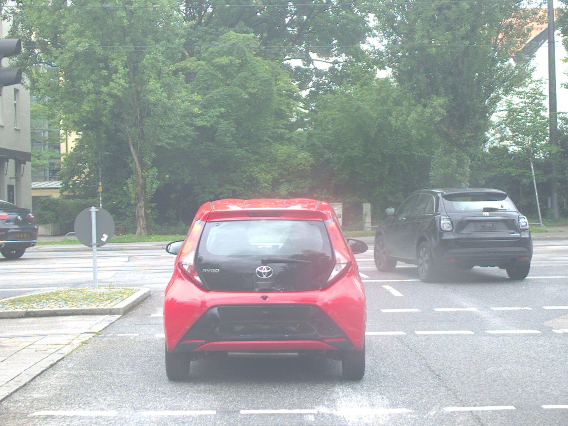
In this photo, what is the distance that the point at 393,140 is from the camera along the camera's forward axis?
49.4m

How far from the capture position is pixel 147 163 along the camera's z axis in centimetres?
4379

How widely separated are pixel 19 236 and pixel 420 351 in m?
18.8

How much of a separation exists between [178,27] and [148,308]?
2770 centimetres

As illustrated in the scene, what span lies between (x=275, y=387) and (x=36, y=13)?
39830mm

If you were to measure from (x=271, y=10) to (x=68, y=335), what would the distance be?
1986 inches

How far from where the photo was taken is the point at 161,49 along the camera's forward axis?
137 ft

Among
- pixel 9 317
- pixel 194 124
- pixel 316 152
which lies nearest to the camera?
pixel 9 317

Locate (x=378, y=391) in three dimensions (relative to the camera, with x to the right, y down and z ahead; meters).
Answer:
(0.73, 1.37, 9.42)

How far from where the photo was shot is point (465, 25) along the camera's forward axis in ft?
135

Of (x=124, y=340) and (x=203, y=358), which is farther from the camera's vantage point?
(x=124, y=340)

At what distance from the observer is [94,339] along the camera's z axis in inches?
494

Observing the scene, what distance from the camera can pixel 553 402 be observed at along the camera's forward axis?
29.0 feet

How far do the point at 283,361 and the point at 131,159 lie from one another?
134ft

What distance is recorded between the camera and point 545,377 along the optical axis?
10.1 m

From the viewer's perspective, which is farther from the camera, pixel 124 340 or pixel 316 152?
pixel 316 152

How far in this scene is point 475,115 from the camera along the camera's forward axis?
42934 mm

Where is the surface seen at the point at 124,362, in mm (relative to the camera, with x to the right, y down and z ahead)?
(-1431, 1326, 10900)

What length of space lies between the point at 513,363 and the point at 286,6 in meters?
51.8

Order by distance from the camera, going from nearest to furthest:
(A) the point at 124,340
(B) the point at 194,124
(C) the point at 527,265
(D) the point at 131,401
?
(D) the point at 131,401
(A) the point at 124,340
(C) the point at 527,265
(B) the point at 194,124

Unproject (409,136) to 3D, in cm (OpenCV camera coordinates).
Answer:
(499, -302, 4841)

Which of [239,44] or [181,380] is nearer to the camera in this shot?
[181,380]

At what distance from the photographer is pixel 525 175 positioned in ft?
165
